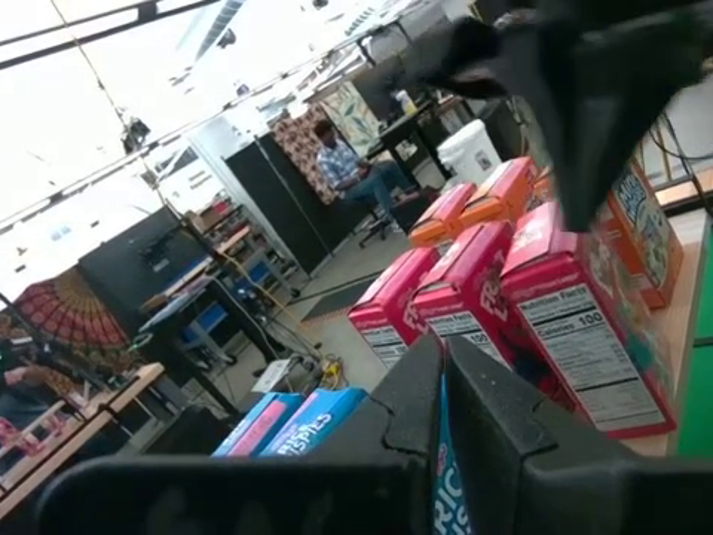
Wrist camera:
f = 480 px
If you measured from the camera, would the red cereal box at (574, 297) or the orange box at (642, 238) be closer?
red cereal box
Quick one: depth of the blue carton at (329, 406)? Use centimetres. Number only.
23.2
length the red cereal box at (574, 297) please
Use centimetres. Number only.
13.7
